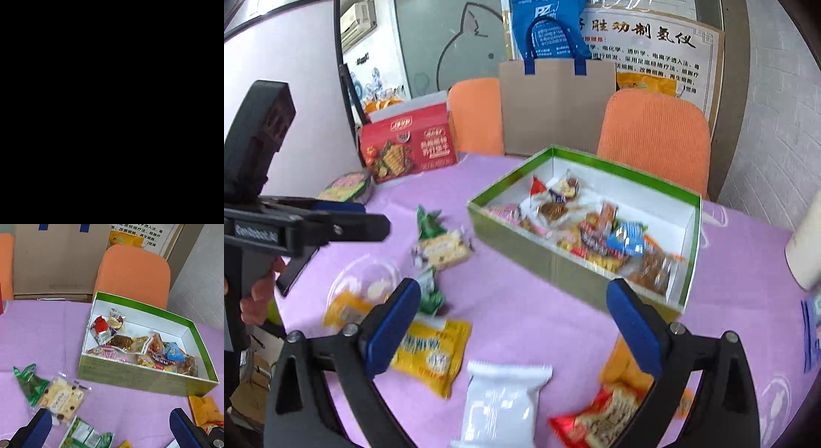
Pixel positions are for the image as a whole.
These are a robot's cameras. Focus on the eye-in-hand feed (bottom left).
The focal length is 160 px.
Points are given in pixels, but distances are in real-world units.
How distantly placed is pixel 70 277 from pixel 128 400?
2.155 feet

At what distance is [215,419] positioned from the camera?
25.4 cm

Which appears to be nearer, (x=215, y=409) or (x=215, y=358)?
(x=215, y=409)

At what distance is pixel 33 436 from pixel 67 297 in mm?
766

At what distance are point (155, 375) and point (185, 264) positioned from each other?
3.466 ft

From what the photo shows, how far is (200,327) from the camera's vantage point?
58.3 centimetres

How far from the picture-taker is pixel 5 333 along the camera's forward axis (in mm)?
309

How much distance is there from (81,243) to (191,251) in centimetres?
76.5

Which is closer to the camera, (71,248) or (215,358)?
(215,358)

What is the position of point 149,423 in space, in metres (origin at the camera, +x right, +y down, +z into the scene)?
(0.066, 0.150, 0.249)

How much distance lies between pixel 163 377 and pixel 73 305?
0.309 metres

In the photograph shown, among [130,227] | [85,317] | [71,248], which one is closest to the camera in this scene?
[85,317]

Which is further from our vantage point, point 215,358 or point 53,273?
point 53,273

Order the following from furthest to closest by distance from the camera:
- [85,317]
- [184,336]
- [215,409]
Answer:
[184,336] > [85,317] > [215,409]

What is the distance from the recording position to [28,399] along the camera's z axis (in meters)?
0.220

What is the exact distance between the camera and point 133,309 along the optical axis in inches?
16.55

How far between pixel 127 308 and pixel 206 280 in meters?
0.722

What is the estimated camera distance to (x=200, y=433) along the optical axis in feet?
0.224

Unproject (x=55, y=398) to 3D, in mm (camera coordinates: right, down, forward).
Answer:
(-88, 94, 227)

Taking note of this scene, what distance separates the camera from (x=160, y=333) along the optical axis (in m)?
0.456

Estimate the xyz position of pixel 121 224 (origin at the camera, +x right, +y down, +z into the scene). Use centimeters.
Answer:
(5.7, -67.3, 81.0)

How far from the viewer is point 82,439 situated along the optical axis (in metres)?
0.177

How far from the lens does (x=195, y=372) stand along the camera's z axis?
32.9cm
